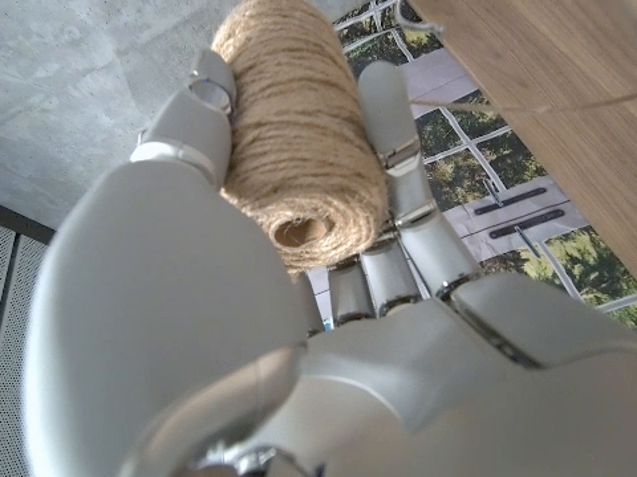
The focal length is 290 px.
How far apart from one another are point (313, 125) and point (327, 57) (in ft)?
0.11

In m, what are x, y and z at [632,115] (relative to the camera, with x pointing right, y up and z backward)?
(0.383, 0.138, -0.396)

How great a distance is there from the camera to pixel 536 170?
0.57 metres

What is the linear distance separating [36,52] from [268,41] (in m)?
1.06

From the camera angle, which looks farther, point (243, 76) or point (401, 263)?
point (401, 263)

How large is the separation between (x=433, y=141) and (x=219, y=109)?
0.64 meters

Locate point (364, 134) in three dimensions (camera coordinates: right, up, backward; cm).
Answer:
(1.6, 3.4, -10.6)

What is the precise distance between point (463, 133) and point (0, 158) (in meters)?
1.41

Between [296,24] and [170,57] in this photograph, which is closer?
[296,24]

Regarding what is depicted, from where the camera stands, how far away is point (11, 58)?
2.456ft

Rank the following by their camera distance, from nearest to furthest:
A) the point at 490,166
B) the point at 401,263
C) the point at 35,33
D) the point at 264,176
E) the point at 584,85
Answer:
the point at 264,176
the point at 401,263
the point at 584,85
the point at 490,166
the point at 35,33

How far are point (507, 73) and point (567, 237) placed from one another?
0.949ft

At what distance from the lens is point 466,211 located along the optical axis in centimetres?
55.8

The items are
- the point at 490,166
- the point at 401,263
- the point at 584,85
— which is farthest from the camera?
the point at 490,166

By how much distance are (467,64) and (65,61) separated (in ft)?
3.43

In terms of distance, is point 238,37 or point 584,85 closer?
point 238,37

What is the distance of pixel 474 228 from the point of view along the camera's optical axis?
542 millimetres

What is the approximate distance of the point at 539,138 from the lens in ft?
1.82

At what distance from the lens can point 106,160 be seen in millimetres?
1063

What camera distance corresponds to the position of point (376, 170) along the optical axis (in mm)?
104

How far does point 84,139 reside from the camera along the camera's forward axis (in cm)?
97.4

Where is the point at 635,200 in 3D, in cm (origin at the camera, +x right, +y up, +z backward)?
(42.2, 4.6, -43.0)

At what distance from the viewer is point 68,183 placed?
1.08m
